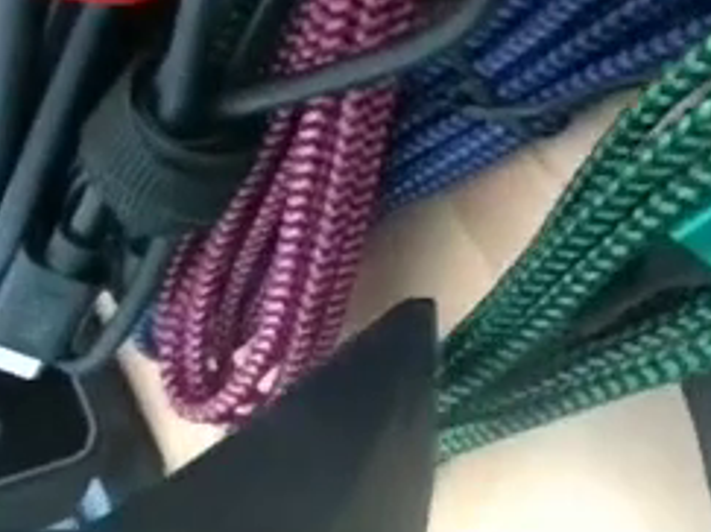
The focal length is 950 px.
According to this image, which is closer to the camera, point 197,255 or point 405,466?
point 405,466

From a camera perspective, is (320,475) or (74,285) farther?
(74,285)

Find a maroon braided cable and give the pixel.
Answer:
(329, 162)

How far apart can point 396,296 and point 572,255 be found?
0.049 metres

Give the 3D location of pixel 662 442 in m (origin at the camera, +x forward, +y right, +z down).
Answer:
(0.104, 0.034, 0.020)

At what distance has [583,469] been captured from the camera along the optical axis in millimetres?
112

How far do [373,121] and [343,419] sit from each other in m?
0.045

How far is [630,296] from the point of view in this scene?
0.090 metres

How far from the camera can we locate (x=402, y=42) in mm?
90

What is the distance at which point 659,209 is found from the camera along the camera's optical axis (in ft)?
0.261

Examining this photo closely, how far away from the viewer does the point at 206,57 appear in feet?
0.323

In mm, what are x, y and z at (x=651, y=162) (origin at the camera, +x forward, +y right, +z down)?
(78, 25, -9)

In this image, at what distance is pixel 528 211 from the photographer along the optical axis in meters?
0.114

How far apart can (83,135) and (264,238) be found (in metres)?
0.025

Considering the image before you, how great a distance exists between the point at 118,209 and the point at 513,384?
0.161 feet

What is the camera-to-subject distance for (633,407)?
4.18 inches

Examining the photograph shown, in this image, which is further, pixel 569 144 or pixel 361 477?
pixel 569 144

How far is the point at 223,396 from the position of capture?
136 mm
